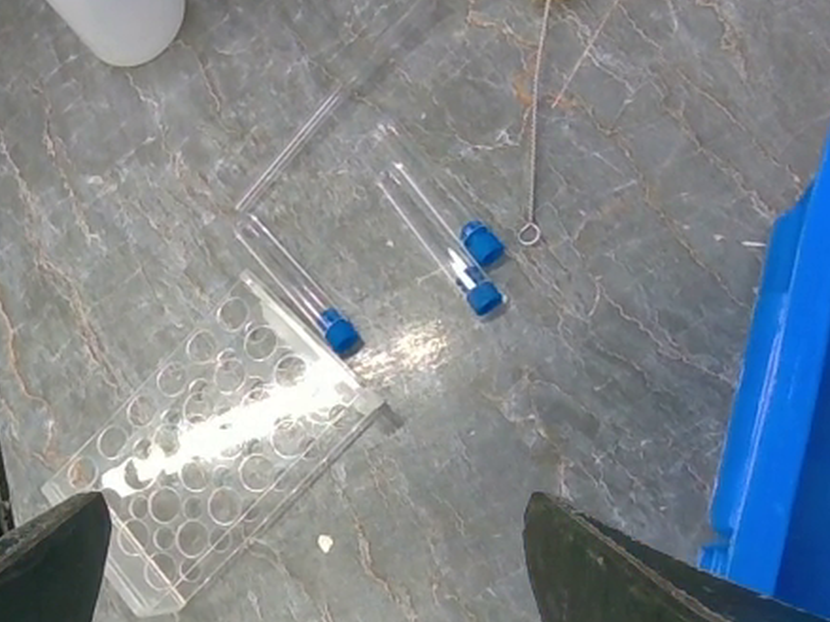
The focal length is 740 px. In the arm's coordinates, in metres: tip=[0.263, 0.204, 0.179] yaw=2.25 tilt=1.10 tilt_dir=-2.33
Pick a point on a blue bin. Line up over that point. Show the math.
Blue bin: at (821, 509)
Spot straight below the gripper: (420, 550)
Error right in the picture ≈ 0.146 m
Error up in the picture ≈ 0.012 m
Picture right, in the arm's axes = (cos(yaw), sin(yaw)) = (cos(2.25), sin(2.25)) = (-0.628, 0.778)
Picture up, in the arm's axes = (-sin(yaw), cos(yaw)) = (-0.778, -0.628)
Move = error right * picture right + error up * picture up = 0.146 * (-0.628, 0.778) + 0.012 * (-0.778, -0.628) = (-0.101, 0.106) m
Target = tip + move = (0.263, 0.204) + (-0.101, 0.106) = (0.162, 0.310) m
Distance to move = sqrt((-0.101)^2 + 0.106^2) = 0.146 m
Lined up before moving (within 0.02 m)? 0.146 >= 0.02, so no
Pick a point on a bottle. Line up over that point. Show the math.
Bottle: at (123, 6)
Spot straight below the gripper: (420, 550)
Error right in the picture ≈ -0.132 m
Error up in the picture ≈ 0.260 m
Picture right, in the arm's axes = (cos(yaw), sin(yaw)) = (cos(2.25), sin(2.25)) = (-0.628, 0.778)
Picture up, in the arm's axes = (-sin(yaw), cos(yaw)) = (-0.778, -0.628)
Move = error right * picture right + error up * picture up = -0.132 * (-0.628, 0.778) + 0.260 * (-0.778, -0.628) = (-0.119, -0.266) m
Target = tip + move = (0.263, 0.204) + (-0.119, -0.266) = (0.144, -0.062) m
Distance to move = sqrt((-0.119)^2 + (-0.266)^2) = 0.291 m
Lined up before moving (within 0.02 m)? 0.291 >= 0.02, so no
